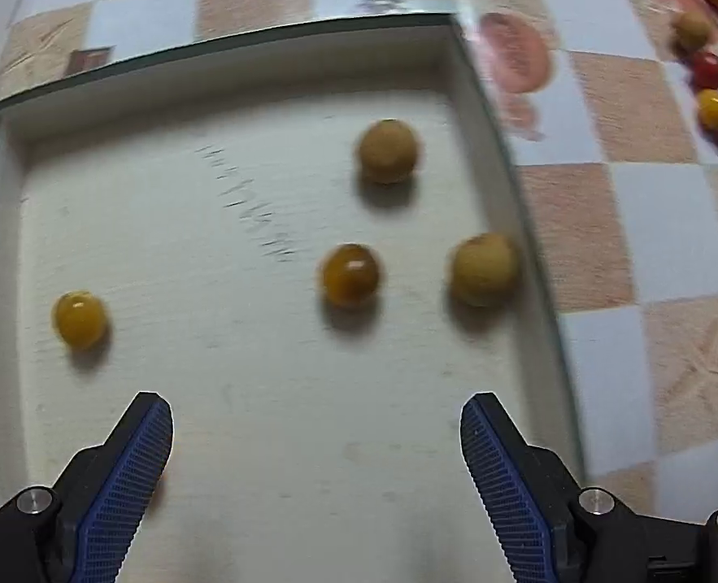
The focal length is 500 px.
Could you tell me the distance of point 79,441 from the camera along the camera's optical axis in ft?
0.549

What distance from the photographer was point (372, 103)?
20.5 cm

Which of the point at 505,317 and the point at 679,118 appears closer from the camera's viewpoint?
the point at 505,317

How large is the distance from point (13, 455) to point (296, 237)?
0.476 feet

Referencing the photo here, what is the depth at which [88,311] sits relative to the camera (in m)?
0.164

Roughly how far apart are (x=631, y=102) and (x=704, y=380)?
0.453 ft

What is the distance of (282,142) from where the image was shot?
0.198 metres

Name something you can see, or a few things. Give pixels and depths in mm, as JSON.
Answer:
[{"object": "shallow cream tray", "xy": [228, 46], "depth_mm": 179}]

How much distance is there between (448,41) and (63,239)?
18.5 cm

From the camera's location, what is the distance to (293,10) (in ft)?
0.736

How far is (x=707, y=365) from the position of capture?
0.183 metres

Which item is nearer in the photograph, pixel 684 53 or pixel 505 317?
pixel 505 317

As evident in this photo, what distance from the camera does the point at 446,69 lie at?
202 mm

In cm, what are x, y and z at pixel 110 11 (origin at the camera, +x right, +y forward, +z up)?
(-13.6, 22.2, 15.6)

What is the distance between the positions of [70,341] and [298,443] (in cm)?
9.2

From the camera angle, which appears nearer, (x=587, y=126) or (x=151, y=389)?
(x=151, y=389)

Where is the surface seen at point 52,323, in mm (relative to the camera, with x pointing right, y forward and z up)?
(-114, 163, -13)

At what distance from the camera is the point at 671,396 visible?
0.592 feet
